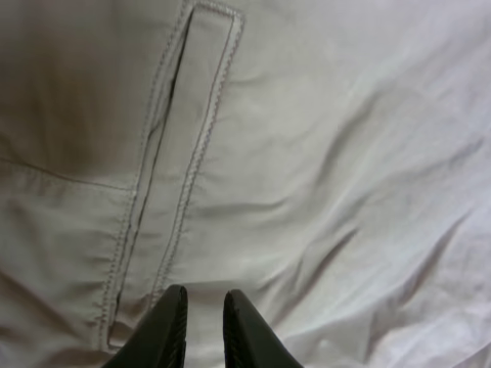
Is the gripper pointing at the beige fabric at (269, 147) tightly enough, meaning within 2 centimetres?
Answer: No.
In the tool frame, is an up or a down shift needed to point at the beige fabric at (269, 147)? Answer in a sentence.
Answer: It's up.
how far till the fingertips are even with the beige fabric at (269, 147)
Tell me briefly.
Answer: Roughly 6.1 centimetres.
